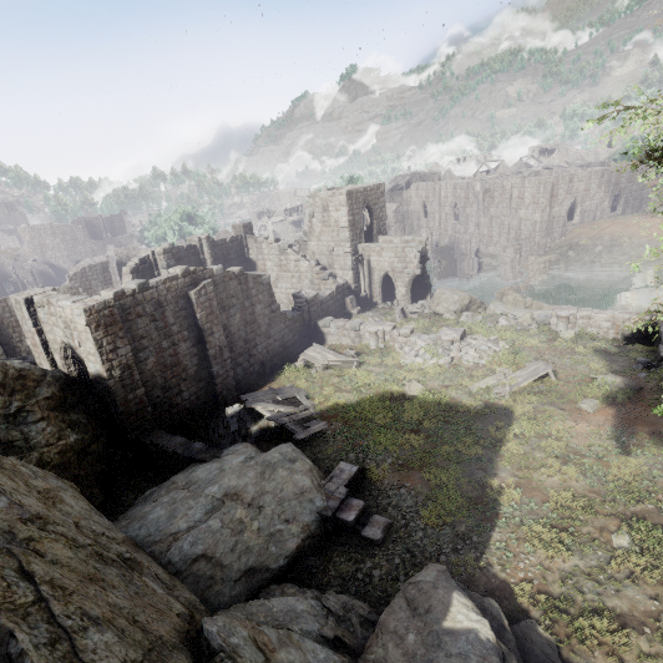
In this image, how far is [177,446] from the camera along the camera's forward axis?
51.2 feet

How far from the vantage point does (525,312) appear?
28949 millimetres

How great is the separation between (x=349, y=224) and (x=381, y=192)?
5.62 m

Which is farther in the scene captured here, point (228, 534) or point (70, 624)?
point (228, 534)

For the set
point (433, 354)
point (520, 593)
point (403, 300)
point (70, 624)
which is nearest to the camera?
point (70, 624)

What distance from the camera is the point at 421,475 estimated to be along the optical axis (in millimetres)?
13775

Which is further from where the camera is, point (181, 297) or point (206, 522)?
point (181, 297)

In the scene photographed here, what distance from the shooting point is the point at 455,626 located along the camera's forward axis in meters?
7.56

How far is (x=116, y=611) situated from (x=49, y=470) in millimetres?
7661

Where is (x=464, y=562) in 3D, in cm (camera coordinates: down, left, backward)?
(608, -347, -1024)

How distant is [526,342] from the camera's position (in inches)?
897

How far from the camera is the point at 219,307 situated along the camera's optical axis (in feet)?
67.8

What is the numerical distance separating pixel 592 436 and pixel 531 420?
1.98 meters

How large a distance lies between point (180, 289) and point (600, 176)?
54.1m

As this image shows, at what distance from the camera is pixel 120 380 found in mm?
15858

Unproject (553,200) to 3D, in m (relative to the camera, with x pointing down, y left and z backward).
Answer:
(-15.52, -26.39, -49.70)

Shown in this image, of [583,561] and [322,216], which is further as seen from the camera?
[322,216]

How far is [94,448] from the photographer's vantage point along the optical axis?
14.9 m

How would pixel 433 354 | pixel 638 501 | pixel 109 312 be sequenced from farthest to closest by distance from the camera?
1. pixel 433 354
2. pixel 109 312
3. pixel 638 501

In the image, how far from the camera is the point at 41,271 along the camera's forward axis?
72.6 metres

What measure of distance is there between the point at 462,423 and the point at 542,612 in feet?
26.0

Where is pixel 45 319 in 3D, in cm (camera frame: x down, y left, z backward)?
(-50, 1244, -1691)

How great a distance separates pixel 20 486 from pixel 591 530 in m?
14.4
